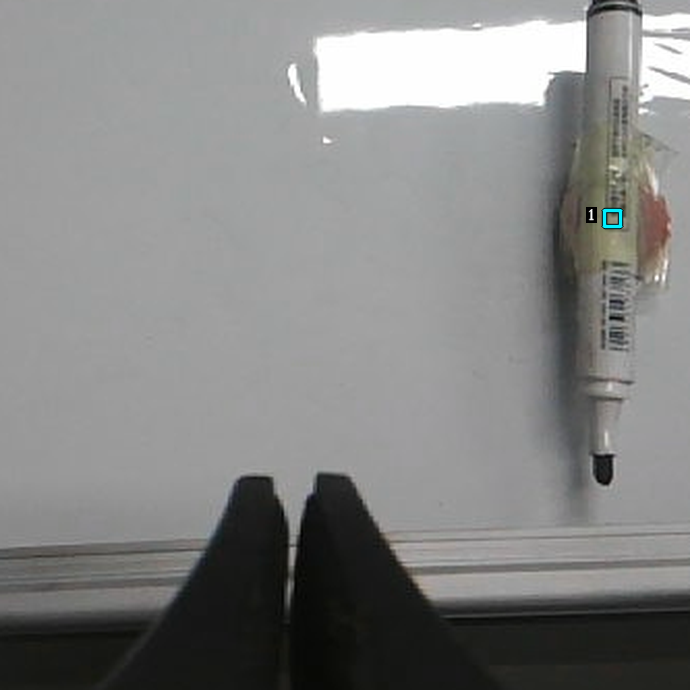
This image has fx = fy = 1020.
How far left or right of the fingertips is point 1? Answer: Right: 3.5 inches.
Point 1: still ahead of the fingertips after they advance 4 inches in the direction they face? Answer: Yes.
